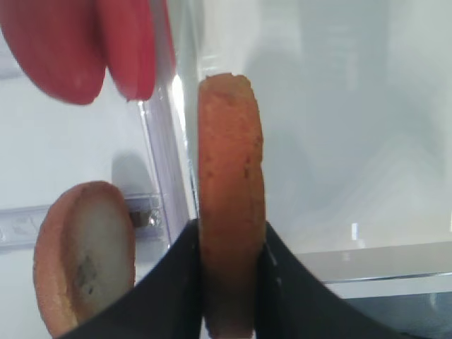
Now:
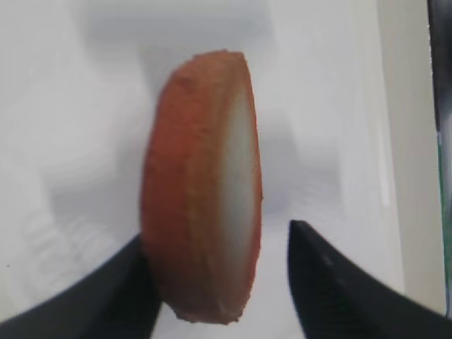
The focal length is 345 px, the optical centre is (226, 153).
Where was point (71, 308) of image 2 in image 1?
on the gripper
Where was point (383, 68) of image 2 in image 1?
out of view
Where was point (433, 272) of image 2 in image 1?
out of view
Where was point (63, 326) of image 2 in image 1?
on the gripper
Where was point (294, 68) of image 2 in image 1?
out of view
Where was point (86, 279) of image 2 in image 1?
on the gripper
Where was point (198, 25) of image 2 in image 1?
out of view
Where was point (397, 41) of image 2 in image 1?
out of view
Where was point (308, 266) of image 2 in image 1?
on the gripper
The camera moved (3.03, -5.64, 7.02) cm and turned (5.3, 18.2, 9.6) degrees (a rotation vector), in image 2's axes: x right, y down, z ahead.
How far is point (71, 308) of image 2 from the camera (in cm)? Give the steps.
Same point in image 1: it moves with the camera, so can't triangulate
Depth ≈ 6.8 cm
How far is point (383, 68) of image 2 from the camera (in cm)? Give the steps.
Same point in image 1: out of view, so can't triangulate
Depth ≈ 18.2 cm
